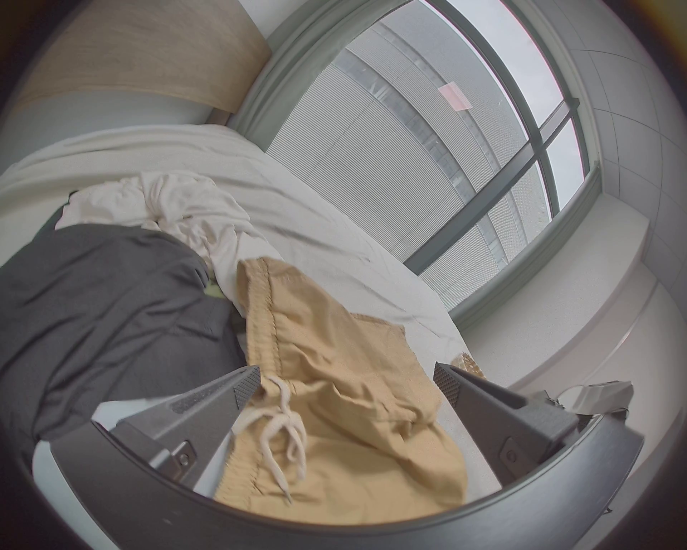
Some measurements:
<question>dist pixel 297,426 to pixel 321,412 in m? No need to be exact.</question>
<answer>0.04</answer>
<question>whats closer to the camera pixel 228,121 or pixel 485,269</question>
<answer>pixel 228,121</answer>
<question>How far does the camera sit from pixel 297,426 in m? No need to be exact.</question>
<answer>0.14</answer>
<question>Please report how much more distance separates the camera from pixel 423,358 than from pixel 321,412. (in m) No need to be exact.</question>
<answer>0.32</answer>
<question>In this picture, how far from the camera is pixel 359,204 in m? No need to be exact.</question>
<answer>1.19</answer>
